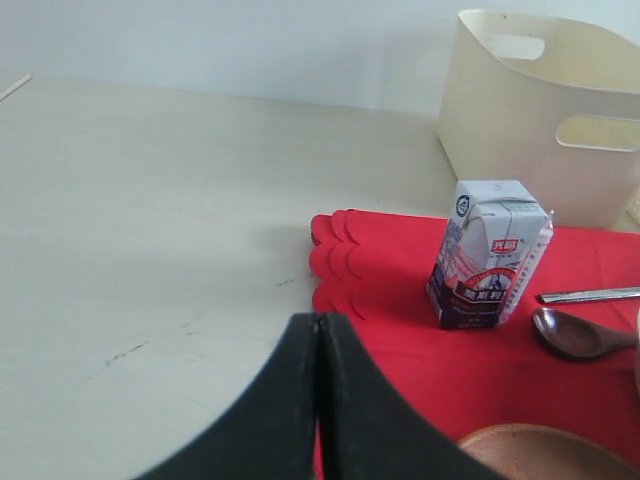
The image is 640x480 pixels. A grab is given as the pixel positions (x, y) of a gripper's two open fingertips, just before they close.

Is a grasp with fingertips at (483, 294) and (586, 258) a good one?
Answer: No

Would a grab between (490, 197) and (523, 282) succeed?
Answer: Yes

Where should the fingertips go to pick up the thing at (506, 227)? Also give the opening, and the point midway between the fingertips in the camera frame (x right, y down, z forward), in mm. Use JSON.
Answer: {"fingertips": [[431, 209], [561, 257]], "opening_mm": 85, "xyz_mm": [115, 9, 324]}

